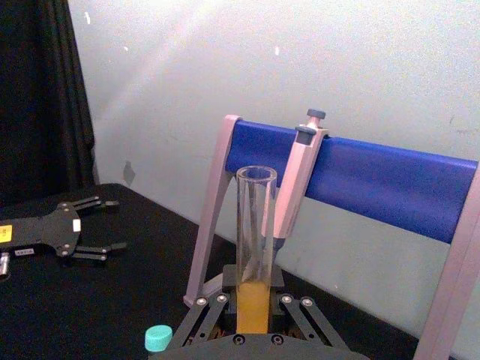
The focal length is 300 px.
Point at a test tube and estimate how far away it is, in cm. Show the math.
Pixel: (256, 245)
Endpoints: (237, 249), (272, 249)
Size in pixels = 272 - 237 = 35 px
True size ≈ 1.5 cm
Depth = focal length × true size / size in pixels = 300 × 1.5 / 35 = 12.9 cm
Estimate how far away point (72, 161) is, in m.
0.921
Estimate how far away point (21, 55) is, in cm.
79.2
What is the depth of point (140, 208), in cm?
73.2
